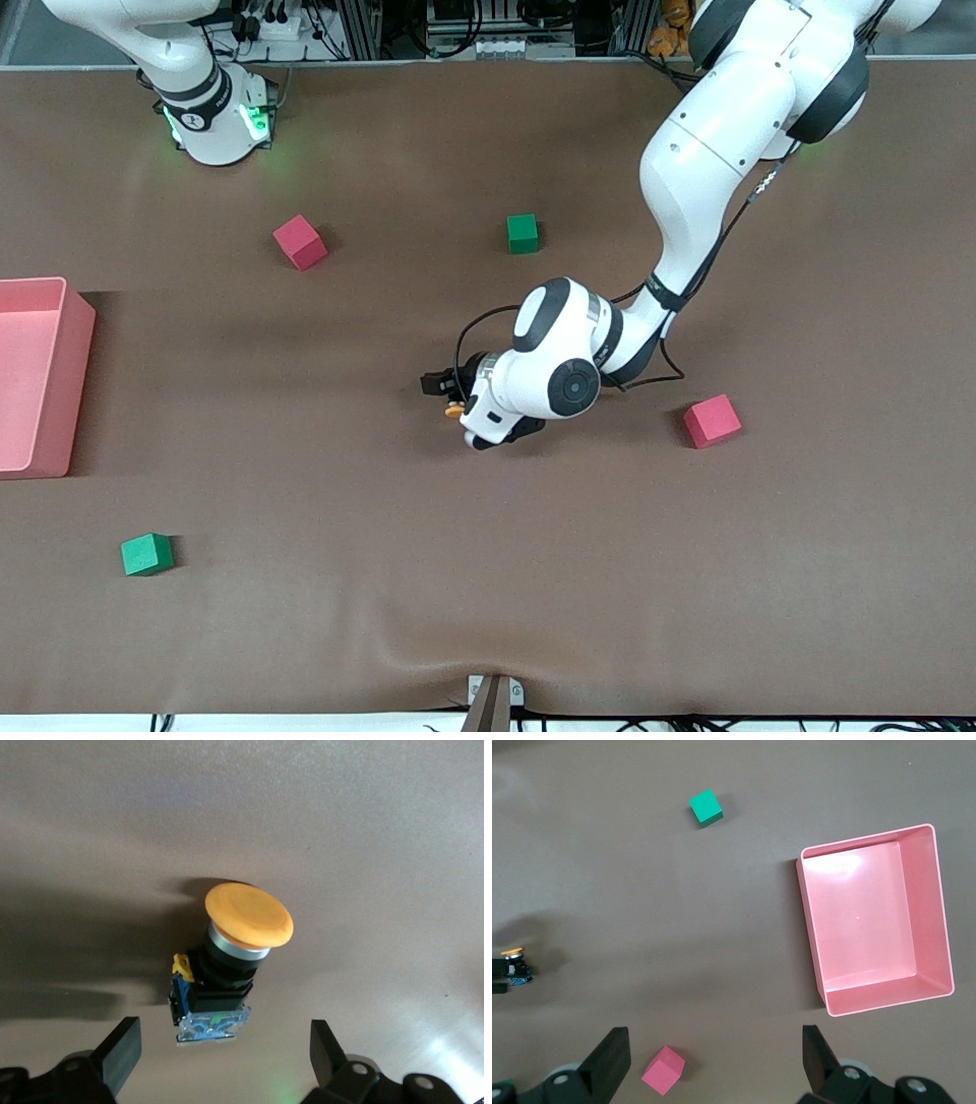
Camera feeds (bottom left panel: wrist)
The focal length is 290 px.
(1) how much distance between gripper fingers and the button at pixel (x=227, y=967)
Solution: approx. 60 mm
